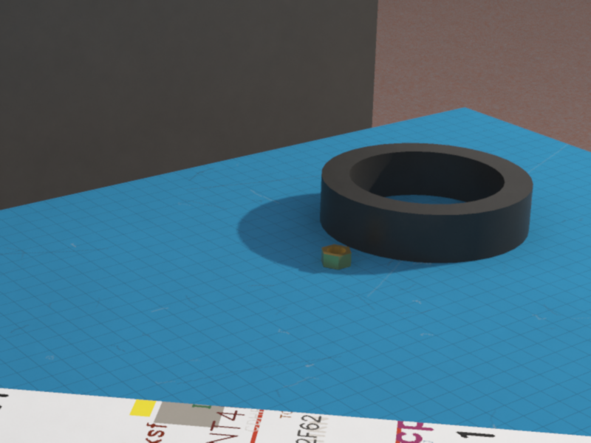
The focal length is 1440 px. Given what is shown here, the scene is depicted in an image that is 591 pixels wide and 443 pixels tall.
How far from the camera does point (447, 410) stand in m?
0.54

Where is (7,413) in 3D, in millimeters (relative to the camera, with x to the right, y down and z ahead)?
(-105, 70, 527)

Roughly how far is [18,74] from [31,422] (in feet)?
1.10

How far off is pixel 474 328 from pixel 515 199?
98 mm

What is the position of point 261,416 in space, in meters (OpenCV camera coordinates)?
(-0.013, 0.072, 0.530)

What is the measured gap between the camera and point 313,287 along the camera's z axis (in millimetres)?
639

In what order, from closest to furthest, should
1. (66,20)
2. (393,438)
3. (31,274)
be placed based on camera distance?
(393,438), (31,274), (66,20)

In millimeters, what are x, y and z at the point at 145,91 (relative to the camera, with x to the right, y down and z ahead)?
(-90, -78, 869)

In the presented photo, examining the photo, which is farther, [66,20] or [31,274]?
[66,20]

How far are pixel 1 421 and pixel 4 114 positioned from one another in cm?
32.6

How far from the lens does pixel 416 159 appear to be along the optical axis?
0.74 m

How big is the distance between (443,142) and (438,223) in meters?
0.18

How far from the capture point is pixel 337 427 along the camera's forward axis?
20.64 inches

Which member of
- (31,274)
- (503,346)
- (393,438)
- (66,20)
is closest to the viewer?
(393,438)

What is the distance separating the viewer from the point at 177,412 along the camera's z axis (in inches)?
20.93

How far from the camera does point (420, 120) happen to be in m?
0.87

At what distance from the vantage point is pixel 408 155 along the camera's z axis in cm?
74.3

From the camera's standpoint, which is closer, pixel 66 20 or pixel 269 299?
pixel 269 299

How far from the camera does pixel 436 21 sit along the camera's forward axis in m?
4.21

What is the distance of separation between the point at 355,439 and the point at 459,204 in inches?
7.37

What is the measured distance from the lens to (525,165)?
0.80m

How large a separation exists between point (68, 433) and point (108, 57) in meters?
0.37
